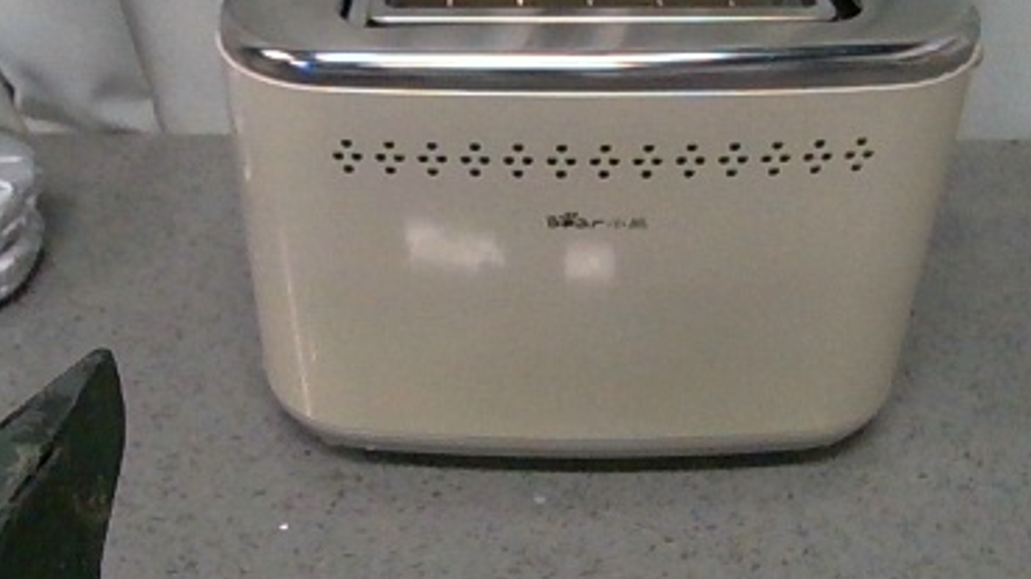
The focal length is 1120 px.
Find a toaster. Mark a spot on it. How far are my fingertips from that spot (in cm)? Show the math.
Where the fingertips would meet: pixel (555, 380), depth ≈ 10.0 cm
Toaster: pixel (593, 160), depth ≈ 35.2 cm
Ahead = object depth - fingertip depth = 35.2 - 10.0 = 25.2 cm
Right of the fingertips ≈ 3.2 cm
Down from the fingertips ≈ -1.3 cm
Total distance = sqrt(ahead^2 + right^2 + down^2) = sqrt(25.2^2 + 3.2^2 + (-1.3)^2) = 25.4 cm
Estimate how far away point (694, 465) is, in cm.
43.2
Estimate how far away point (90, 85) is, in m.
0.632
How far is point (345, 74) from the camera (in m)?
0.340
